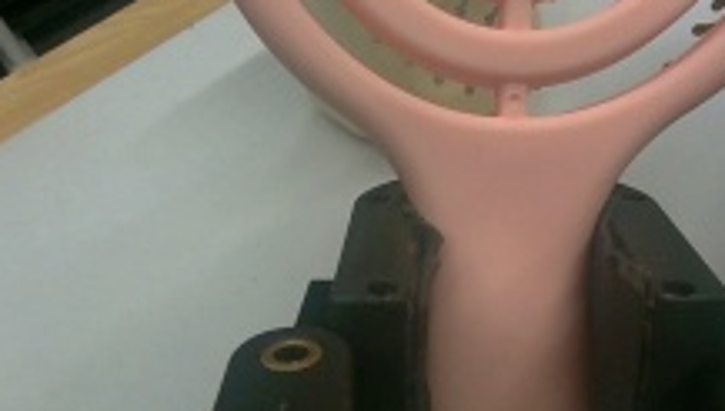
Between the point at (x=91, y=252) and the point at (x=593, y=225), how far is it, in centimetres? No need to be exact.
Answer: 26 cm.
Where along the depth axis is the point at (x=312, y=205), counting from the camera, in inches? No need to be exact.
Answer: 11 in.
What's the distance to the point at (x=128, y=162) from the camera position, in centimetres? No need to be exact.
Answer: 34 cm.
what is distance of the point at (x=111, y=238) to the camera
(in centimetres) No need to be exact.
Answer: 30 cm.
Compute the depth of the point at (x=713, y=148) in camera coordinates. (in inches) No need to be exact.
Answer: 10 in.
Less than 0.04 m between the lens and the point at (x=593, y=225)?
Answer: No.
